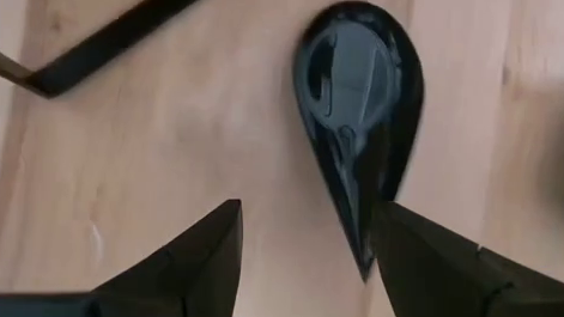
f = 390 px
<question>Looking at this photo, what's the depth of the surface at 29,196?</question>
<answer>12.7 centimetres from the camera.</answer>
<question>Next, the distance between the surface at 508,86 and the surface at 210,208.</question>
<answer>They're about 13.5 centimetres apart.</answer>
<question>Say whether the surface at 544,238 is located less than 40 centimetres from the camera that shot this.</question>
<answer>yes</answer>
